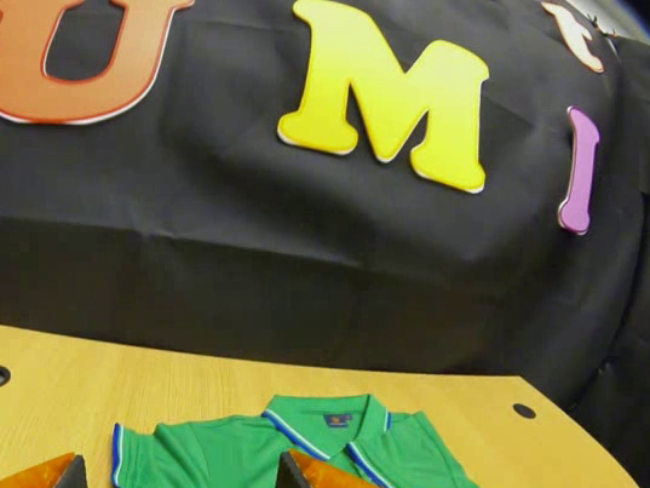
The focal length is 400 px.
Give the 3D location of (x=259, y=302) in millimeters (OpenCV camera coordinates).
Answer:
(-86, 87, 503)

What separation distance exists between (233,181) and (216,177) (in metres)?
0.02

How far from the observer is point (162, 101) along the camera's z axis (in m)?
0.44

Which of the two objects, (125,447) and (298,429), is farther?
(298,429)

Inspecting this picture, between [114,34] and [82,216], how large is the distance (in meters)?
0.30

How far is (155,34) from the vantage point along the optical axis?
0.42m

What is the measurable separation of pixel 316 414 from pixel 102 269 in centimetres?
33.7

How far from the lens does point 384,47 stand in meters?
0.53

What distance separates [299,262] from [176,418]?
27.1cm

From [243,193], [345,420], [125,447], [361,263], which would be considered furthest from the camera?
[361,263]

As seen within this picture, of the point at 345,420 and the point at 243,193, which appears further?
the point at 243,193

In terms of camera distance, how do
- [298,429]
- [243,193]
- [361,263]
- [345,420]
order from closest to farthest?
1. [298,429]
2. [345,420]
3. [243,193]
4. [361,263]

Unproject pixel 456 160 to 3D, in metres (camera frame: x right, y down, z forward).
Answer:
(0.215, -0.151, 0.577)

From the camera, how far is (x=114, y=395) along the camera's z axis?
12.80 inches

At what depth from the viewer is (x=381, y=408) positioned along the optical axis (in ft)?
1.49

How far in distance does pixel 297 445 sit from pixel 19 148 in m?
0.52

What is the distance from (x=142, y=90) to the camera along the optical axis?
0.43 meters

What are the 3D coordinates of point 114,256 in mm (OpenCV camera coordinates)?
(-258, 12, 429)

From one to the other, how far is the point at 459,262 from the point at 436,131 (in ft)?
0.74

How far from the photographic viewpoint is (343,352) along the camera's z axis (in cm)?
56.7

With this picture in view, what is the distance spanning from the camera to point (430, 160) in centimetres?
56.1

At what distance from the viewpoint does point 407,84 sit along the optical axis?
542 millimetres
